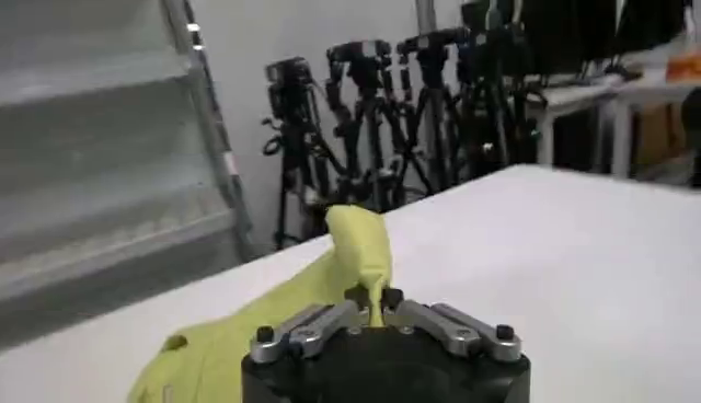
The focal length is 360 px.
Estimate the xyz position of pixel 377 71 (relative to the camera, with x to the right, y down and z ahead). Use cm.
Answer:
(8.2, -42.8, 114.9)

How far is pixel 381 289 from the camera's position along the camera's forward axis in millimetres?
202

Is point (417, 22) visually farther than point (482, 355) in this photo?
Yes

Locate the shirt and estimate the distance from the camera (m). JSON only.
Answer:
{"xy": [357, 243], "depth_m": 0.225}

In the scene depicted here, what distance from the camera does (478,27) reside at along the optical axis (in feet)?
5.515

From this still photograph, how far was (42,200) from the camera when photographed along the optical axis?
1.024m

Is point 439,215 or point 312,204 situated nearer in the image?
point 439,215

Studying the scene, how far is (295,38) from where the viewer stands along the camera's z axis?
1.447 m

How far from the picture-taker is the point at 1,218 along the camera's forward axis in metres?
0.993

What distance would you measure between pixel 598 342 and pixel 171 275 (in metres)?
1.205

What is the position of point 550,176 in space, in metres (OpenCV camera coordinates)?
(0.324, -0.048, 0.586)

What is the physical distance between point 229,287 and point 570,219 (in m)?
0.421

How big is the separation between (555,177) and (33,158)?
1.285m

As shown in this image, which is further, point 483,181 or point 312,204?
point 312,204

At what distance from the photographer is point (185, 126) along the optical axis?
114.6 centimetres

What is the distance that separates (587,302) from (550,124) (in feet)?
4.162

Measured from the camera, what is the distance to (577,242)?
38.7cm

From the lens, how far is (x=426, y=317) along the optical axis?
155mm
